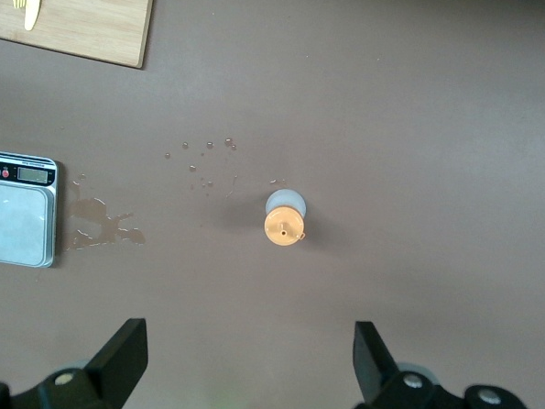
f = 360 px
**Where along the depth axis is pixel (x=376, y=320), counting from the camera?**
I'd say 65.4 cm.

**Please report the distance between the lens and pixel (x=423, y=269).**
Depth: 63.4 cm.

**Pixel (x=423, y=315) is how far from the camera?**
I'd estimate 64.7 cm.

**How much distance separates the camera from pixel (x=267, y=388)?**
Around 69.0 cm.

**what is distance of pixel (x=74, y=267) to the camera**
Pixel (x=74, y=267) sits about 68.0 cm away.

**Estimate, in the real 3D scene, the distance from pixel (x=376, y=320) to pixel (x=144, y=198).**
I'd say 48.2 cm.

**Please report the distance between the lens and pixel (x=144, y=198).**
I'd estimate 65.0 cm.

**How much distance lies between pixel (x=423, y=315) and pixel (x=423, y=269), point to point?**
I get 8.8 cm.

